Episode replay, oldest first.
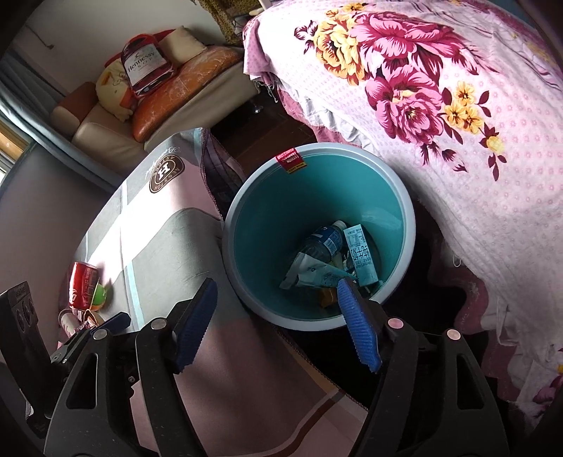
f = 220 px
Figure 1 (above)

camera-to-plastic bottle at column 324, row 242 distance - 15.5 inches
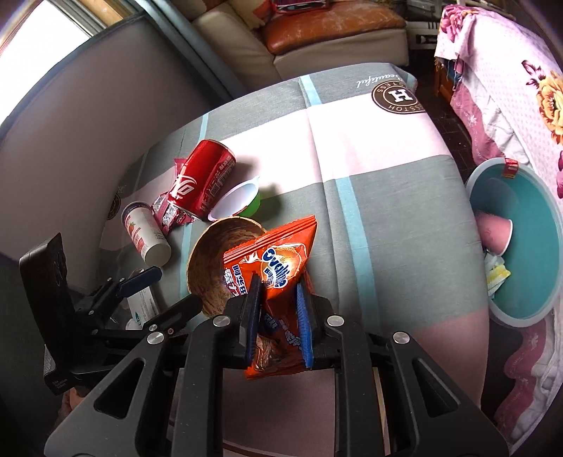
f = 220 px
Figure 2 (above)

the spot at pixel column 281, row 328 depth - 4.1 inches
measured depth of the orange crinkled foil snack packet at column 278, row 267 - 4.6 inches
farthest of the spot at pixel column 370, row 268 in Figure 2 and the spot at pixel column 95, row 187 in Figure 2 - the spot at pixel column 95, row 187 in Figure 2
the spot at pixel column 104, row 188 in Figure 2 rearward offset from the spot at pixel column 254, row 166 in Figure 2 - 5.8 inches
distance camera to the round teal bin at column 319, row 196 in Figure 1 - 14.1 inches
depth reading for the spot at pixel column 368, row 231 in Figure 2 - 7.2 inches
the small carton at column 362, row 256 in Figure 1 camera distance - 15.3 inches
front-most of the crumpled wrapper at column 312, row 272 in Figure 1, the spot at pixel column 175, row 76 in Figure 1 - the crumpled wrapper at column 312, row 272 in Figure 1
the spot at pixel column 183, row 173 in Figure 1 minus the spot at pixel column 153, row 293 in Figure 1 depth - 3.4 inches
